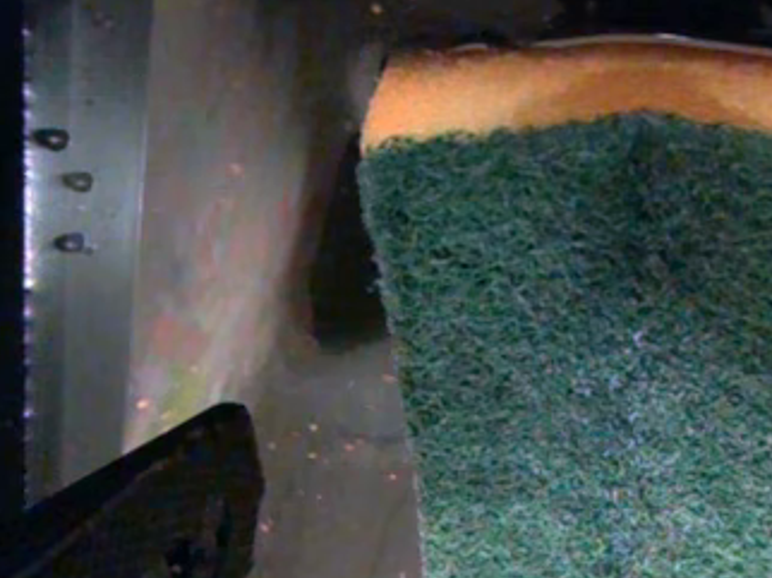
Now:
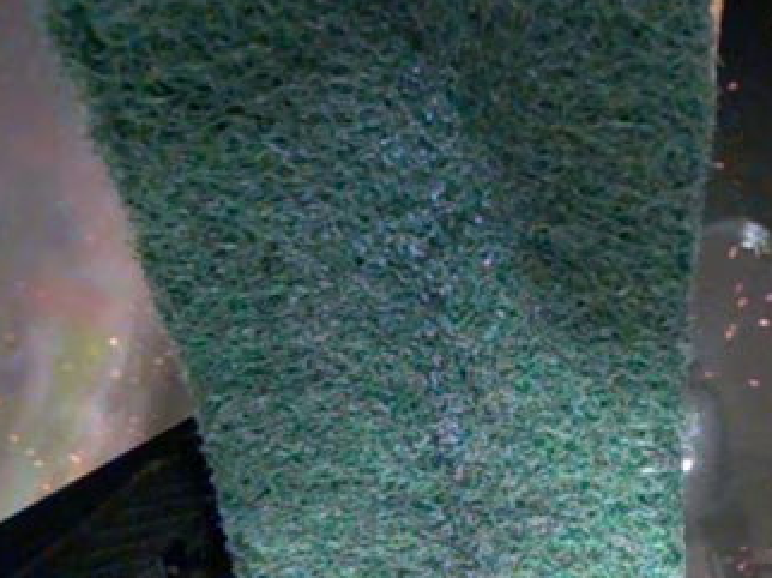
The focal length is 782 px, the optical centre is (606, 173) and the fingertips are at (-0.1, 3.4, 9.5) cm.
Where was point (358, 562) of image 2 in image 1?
out of view
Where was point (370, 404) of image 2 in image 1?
[560, 510]
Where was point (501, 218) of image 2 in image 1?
[696, 361]
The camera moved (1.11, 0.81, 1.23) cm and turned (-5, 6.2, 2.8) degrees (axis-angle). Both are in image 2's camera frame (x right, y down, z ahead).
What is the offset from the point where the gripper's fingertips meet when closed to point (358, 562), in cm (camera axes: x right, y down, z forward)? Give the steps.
Same point in image 1: out of view, so can't triangulate
Estimated depth ~ 8.5 cm
Right of the camera = (x - centre x) * depth / focal length = (358 - 606) * 8.5 / 782 = -2.7 cm
Down from the camera = (y - centre y) * depth / focal length = (562 - 173) * 8.5 / 782 = 4.2 cm
From the fingertips = (right, down, depth) - fingertips = (-2.7, 4.2, 8.5) - (-0.1, 3.4, 9.5) = (-2.6, 0.8, -1.0) cm
Between the fingers? maybe
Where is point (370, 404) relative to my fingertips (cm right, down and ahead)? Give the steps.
Same point in image 1: (560, 510)
Lens distortion: small
Without the rotation = (560, 510) rotated by (5, -6.2, -2.8) degrees = (492, 439)
Parallax in x = 492 - 370 = 122 px
Pixels from centre = 492 - 606 = -114 px
Depth = (focal length * move right - pixels from centre * move ahead) / parallax = (782 * 1.11 - (-114) * 1.23) / 122 = (868.02 - (-140.22)) / 122 = 1008.24 / 122 = 8.3 cm
Right of the camera = (x - centre x) * depth / focal length = (370 - 606) * 8.3 / 782 = -2.5 cm
Down from the camera = (y - centre y) * depth / focal length = (404 - 173) * 8.3 / 782 = 2.5 cm
From the fingertips = (right, down, depth) - fingertips = (-2.5, 2.5, 8.3) - (-0.1, 3.4, 9.5) = (-2.4, -0.9, -1.2) cm
Between the fingers? maybe
